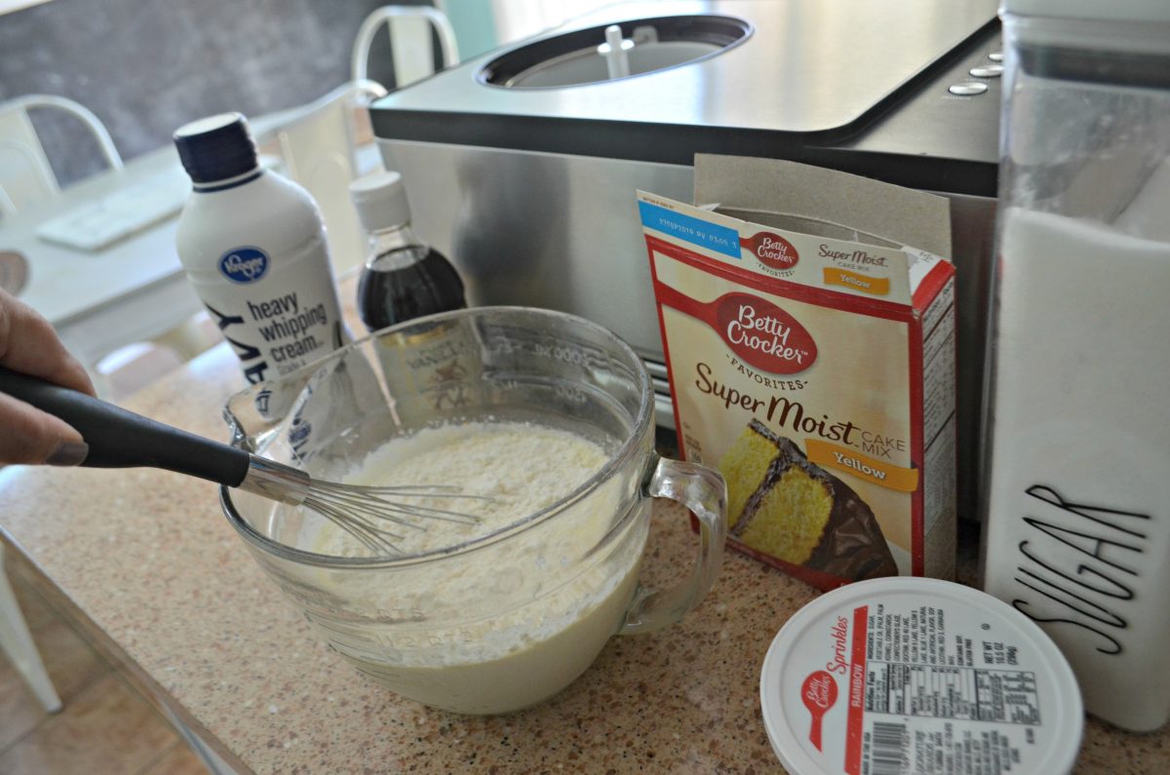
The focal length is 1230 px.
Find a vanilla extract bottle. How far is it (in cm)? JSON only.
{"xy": [410, 297], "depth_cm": 75.1}
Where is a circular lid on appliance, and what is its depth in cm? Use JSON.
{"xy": [615, 52], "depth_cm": 82.8}
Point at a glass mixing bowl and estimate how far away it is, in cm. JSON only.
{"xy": [495, 574], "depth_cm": 55.1}
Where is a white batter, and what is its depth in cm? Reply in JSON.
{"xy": [495, 584], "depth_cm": 55.3}
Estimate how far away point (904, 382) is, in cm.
54.3
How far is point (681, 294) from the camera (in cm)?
60.6
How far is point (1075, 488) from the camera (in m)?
0.503
